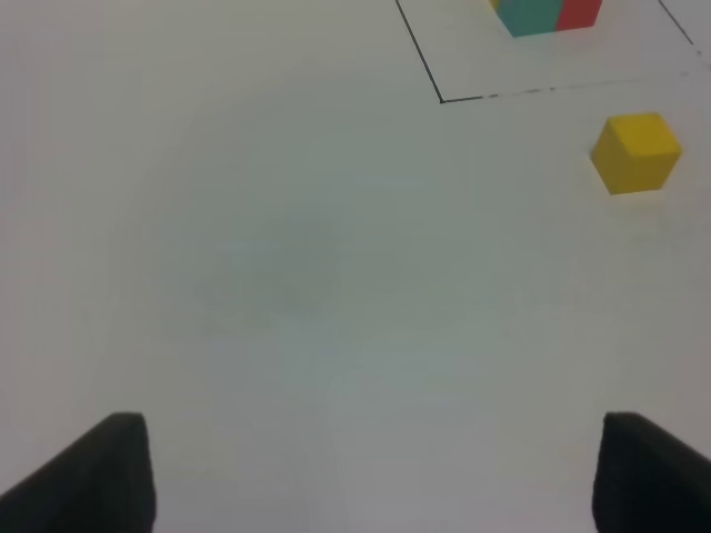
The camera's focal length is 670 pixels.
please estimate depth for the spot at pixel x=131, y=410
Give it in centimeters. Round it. Looks like 38 cm.
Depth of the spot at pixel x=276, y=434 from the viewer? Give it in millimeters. About 372 mm.
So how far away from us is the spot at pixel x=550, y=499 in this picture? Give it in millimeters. The spot at pixel x=550, y=499 sits about 358 mm away.
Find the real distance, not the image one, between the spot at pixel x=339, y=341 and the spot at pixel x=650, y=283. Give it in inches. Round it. That's roughly 8 in.
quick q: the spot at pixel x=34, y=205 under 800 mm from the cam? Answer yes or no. yes
